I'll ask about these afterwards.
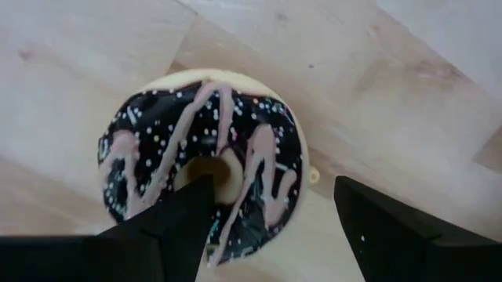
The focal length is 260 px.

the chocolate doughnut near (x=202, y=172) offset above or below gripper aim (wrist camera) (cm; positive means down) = -1.1
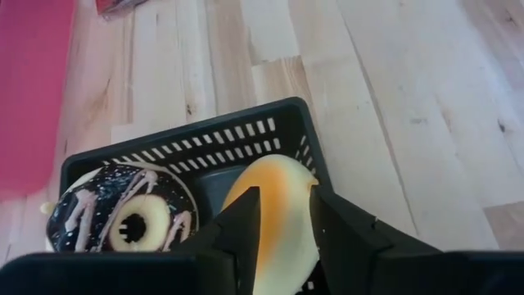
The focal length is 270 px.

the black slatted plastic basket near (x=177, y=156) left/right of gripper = left
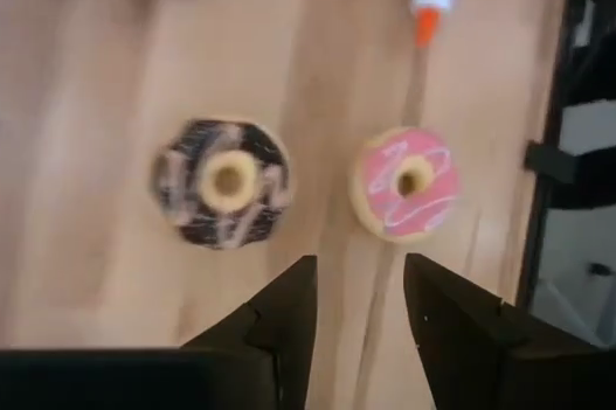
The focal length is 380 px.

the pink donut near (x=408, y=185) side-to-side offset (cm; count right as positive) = 4.4
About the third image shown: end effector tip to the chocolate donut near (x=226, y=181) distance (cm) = 13.5
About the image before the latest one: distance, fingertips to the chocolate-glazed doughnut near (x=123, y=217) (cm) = 9.5
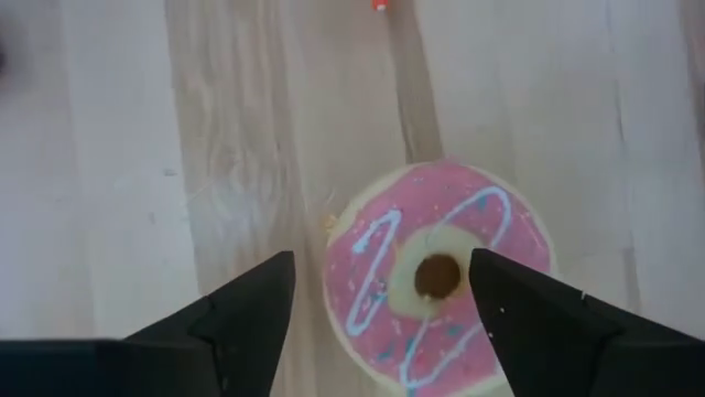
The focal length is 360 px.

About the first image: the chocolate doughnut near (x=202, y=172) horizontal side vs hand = left
